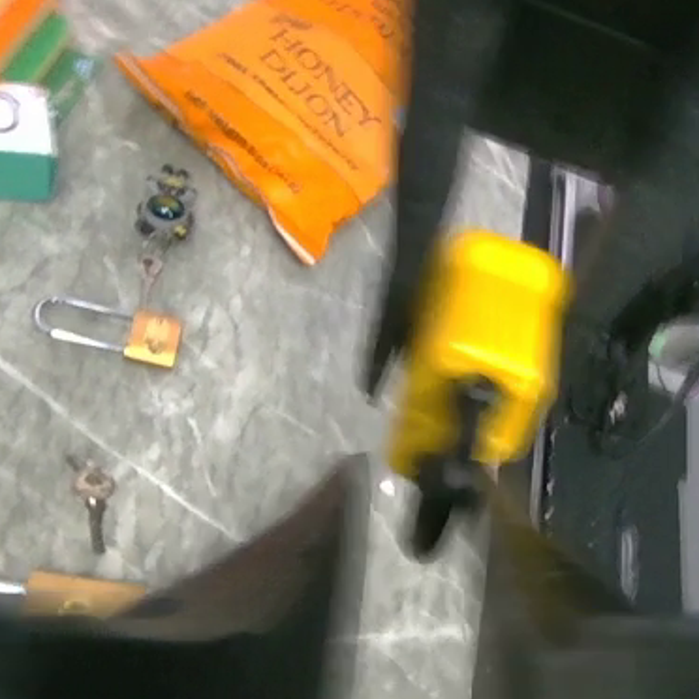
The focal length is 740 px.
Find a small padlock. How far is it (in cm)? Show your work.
Pixel: (155, 337)
Edges: (34, 309), (178, 345)
Span in the image = √((178 − 34)² + (345 − 309)²) = 148 px
True span ≈ 7.6 cm
Distance from the camera = focal length × true span / span in the image = 740 × 7.6 / 148 = 38.0 cm
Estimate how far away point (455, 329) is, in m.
0.136
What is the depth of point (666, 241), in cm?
14.0
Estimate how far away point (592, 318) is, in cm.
14.7
